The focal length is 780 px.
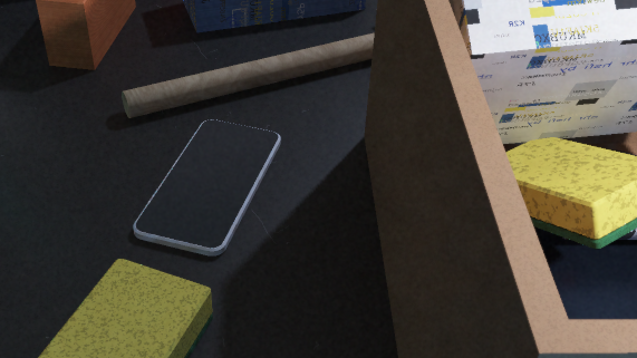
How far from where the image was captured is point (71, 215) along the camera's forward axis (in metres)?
0.600

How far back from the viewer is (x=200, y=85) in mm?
707

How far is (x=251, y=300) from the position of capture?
0.543 metres

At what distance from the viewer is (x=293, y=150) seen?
2.213 ft

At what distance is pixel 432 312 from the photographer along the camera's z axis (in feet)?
1.334

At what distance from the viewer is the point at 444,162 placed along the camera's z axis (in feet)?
1.240

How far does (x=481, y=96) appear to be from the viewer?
14.01 inches
